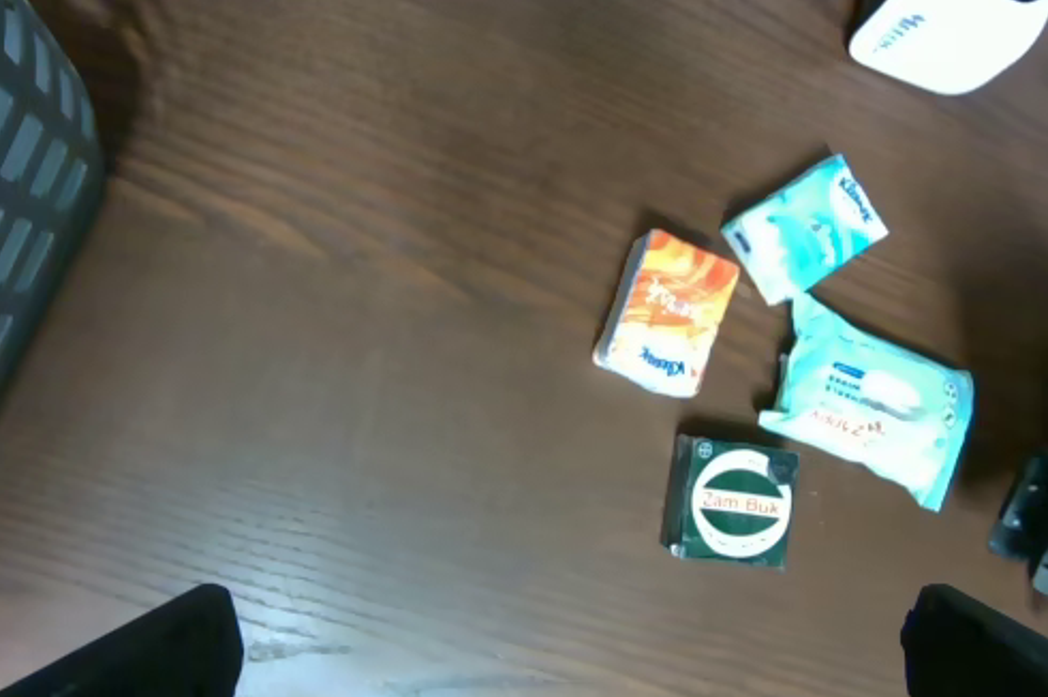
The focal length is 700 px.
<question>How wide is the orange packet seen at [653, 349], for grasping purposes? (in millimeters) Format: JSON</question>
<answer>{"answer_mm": 55}</answer>
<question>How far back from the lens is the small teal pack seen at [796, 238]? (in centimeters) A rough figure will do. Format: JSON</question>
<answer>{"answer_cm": 37}</answer>
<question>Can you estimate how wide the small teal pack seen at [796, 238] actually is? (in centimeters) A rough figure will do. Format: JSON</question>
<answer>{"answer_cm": 5}</answer>
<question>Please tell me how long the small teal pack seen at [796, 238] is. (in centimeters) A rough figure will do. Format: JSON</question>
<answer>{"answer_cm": 8}</answer>
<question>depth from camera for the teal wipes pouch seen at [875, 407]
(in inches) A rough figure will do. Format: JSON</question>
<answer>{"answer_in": 15}</answer>
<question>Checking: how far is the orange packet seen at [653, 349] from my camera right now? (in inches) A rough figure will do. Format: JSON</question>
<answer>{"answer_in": 14}</answer>
